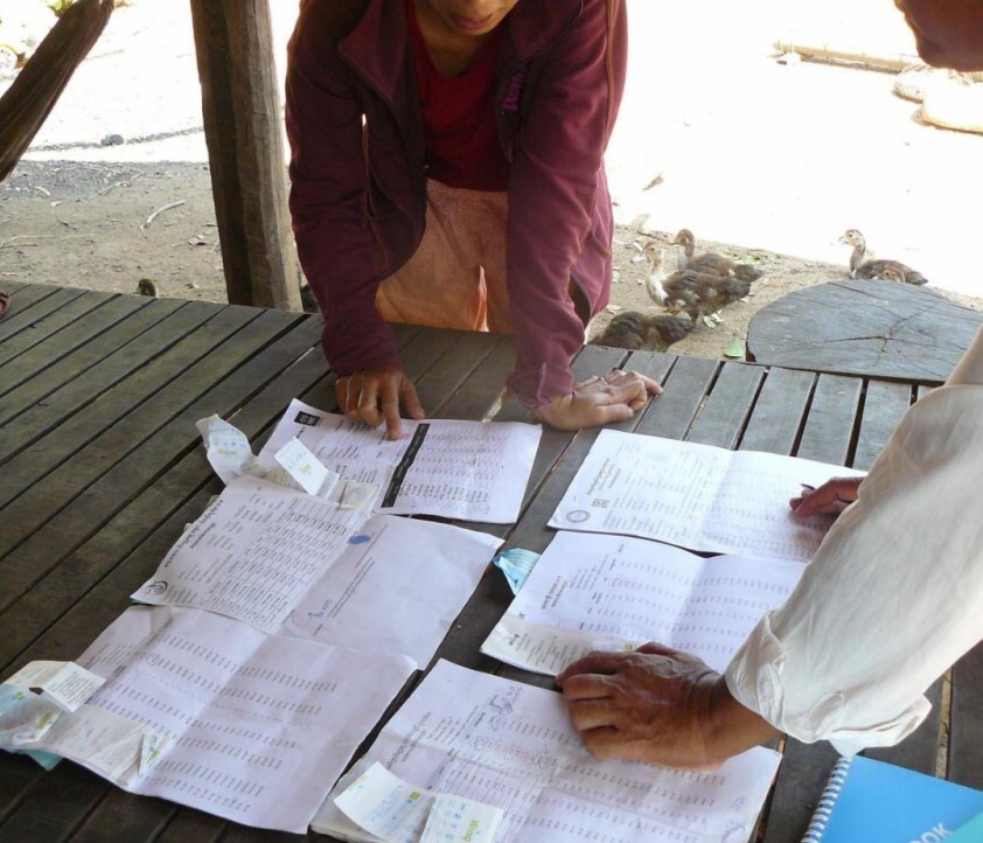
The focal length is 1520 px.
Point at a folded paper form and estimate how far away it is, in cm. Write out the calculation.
Position in the image: (635, 601)
Edge pixels: (502, 618), (794, 585)
Span in pixels = √((794 − 502)² + (618 − 585)²) = 294 px
Physical span ≈ 23.7 cm
Depth = focal length × physical span / span in pixels = 1520 × 23.7 / 294 = 122.5 cm
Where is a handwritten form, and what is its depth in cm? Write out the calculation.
Position in the image: (549, 770)
Edge pixels: (377, 738), (759, 808)
Span in pixels = √((759 − 377)² + (808 − 738)²) = 388 px
Physical span ≈ 27.4 cm
Depth = focal length × physical span / span in pixels = 1520 × 27.4 / 388 = 107.3 cm
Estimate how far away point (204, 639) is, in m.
1.214
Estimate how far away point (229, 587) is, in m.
1.266
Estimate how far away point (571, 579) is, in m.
1.258
